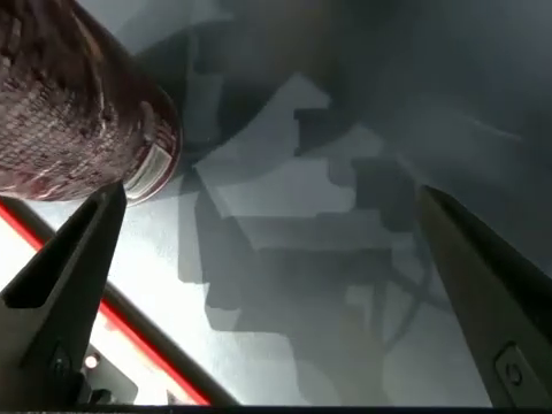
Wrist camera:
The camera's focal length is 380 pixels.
Work out how far the point at x=232, y=109 is from the camera's viewpoint.
Answer:
8 inches
Tell me the distance from the viewpoint to the point at x=327, y=91.
Answer:
8 inches
I want to know how far the point at x=389, y=254 is from the point at x=413, y=122.
Answer:
3 inches
Determine whether the point at x=298, y=380 is positioned at a distance of less than 10 inches from the camera.
Answer:
Yes
From where this photo was taken, how far away is the point at x=389, y=254?
Answer:
7 inches
